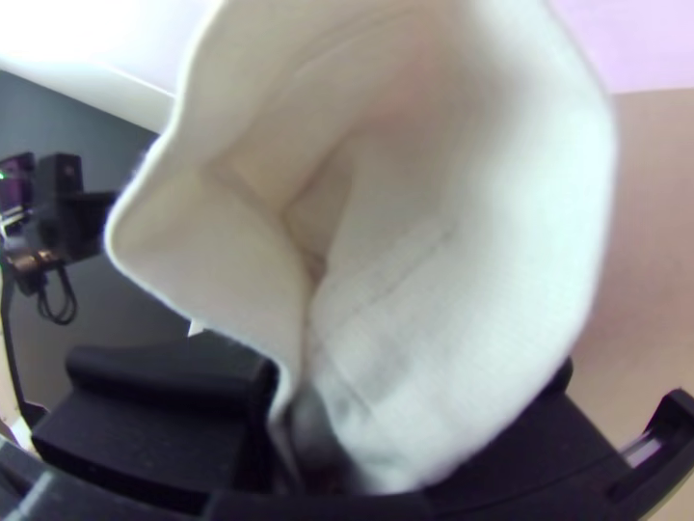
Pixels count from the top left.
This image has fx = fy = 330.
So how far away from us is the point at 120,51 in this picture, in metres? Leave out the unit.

0.578

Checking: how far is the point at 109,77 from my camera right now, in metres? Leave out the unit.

0.738

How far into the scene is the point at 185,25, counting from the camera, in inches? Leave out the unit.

18.5

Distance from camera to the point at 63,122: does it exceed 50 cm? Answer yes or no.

Yes.

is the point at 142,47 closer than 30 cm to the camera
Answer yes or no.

No.

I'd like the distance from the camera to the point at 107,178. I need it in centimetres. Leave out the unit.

114.7

